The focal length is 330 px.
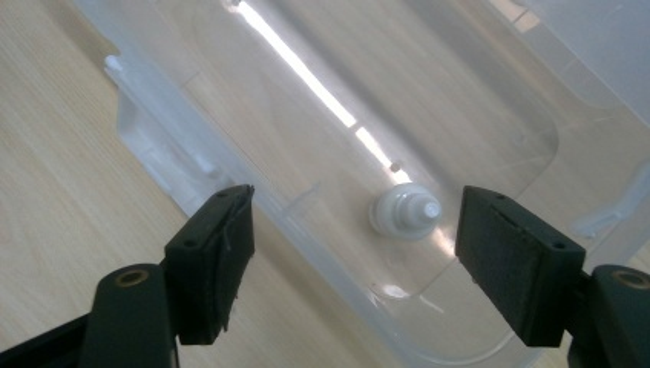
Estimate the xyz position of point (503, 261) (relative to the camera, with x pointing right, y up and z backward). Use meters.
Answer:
(0.044, -0.019, -0.081)

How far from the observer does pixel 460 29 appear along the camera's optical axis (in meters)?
0.240

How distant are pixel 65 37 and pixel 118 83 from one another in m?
0.154

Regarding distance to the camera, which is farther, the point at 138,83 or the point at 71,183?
the point at 71,183

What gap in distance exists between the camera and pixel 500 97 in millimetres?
237

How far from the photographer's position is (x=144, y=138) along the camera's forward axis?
0.169 metres

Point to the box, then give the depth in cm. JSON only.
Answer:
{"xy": [253, 115], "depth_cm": 23.0}

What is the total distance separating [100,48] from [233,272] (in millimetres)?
229

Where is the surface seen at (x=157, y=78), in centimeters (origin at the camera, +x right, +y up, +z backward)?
(-6.6, 4.2, -13.1)

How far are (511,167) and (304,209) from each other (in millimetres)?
148

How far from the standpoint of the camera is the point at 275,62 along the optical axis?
0.765 feet

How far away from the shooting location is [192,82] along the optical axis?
0.230 metres

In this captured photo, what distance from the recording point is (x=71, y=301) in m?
0.214

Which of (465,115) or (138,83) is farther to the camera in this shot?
(465,115)

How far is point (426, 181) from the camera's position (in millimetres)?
230

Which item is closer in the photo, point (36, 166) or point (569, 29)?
point (36, 166)

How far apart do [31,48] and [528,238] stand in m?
0.310

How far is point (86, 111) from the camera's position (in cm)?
22.6
